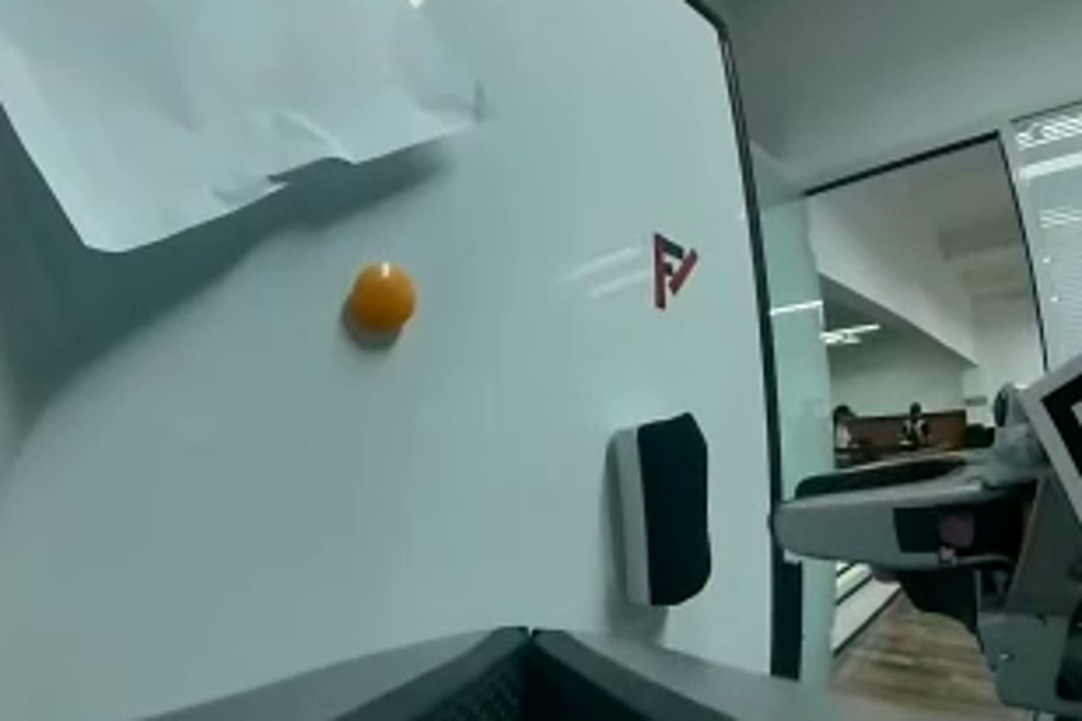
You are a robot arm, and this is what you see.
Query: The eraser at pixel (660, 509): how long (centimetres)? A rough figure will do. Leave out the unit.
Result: 11
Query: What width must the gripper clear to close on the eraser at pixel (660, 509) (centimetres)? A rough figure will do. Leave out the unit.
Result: 6
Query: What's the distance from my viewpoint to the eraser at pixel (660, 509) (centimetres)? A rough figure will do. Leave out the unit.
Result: 30
